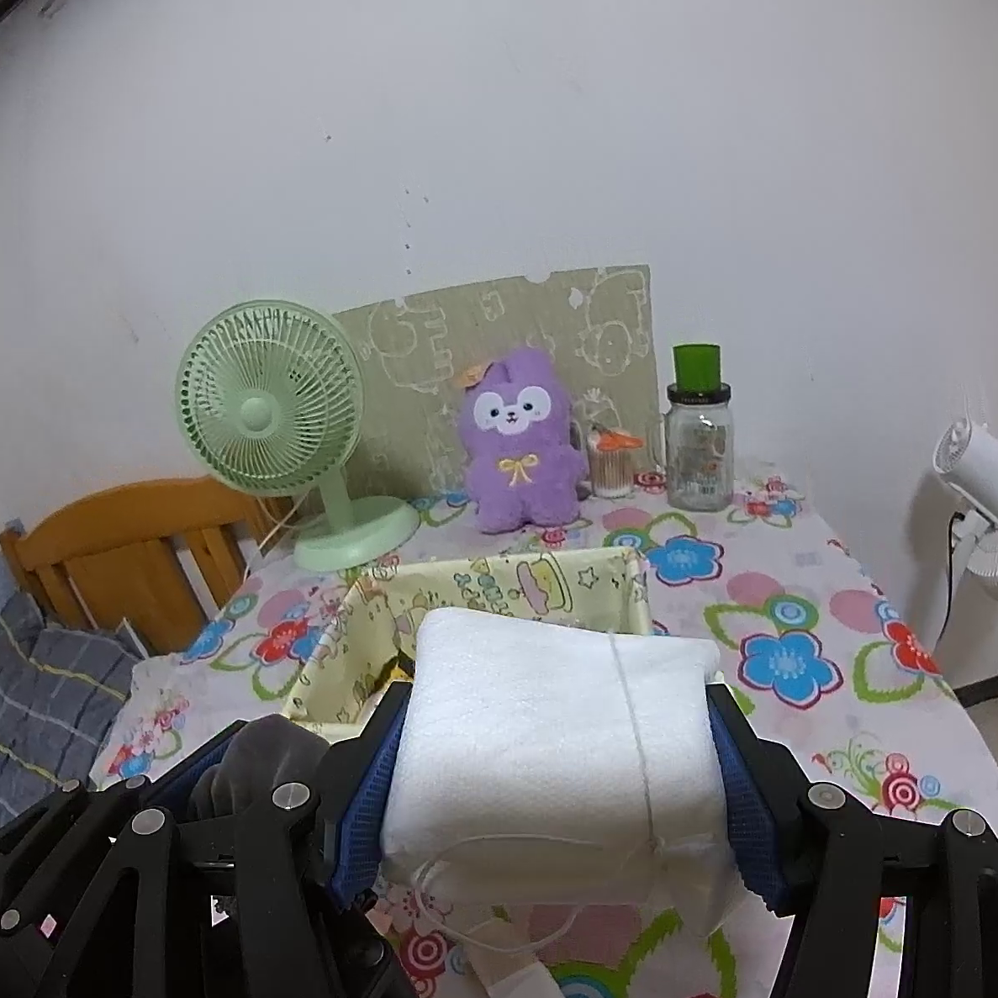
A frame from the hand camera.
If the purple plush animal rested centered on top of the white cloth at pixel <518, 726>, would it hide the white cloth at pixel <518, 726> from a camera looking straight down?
yes
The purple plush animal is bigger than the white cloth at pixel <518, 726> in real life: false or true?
true
